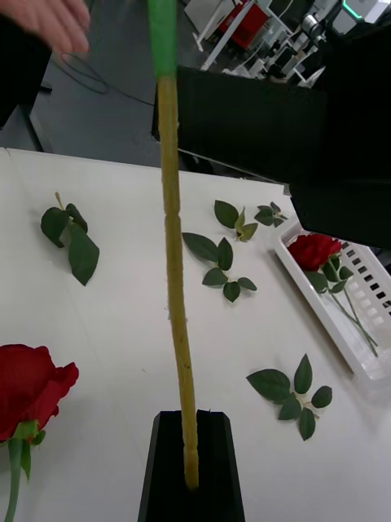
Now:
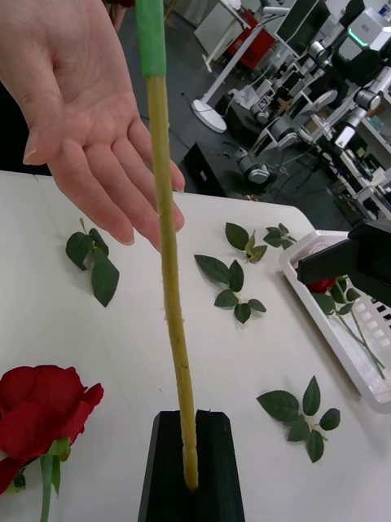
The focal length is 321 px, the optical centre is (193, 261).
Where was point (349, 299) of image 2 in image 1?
[341, 277]
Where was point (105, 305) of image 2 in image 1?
[84, 283]
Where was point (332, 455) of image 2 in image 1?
[324, 432]
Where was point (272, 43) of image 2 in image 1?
[264, 20]
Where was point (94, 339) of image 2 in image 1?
[72, 319]
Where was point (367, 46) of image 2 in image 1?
[362, 18]
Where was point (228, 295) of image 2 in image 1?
[217, 274]
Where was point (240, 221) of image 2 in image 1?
[230, 199]
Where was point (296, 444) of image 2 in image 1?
[286, 423]
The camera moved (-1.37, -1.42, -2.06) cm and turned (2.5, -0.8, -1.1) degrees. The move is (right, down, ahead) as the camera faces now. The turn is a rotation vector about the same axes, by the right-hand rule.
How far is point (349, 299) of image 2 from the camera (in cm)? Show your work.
In image 1: (341, 277)
Lens distortion: small
Corrected for the turn = (341, 277) rotated by (-2.5, 0.8, 1.1) degrees = (347, 294)
Disparity in y = 294 − 299 = -5 px, too small to triangulate
Depth ≈ 79.3 cm
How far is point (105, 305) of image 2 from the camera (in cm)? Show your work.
In image 1: (84, 283)
Lens distortion: small
Corrected for the turn = (84, 283) rotated by (-2.5, 0.8, 1.1) degrees = (88, 295)
Disparity in x = 88 − 105 = -17 px
Pixels from centre = 88 − 193 = -105 px
Depth = (focal length × move right − pixels from centre × move ahead) / disparity = (321 × (-1.37) − (-105) × (-2.06)) / (-17) = (-439.77 − 216.3) / (-17) = -656.07 / (-17) = 38.6 cm
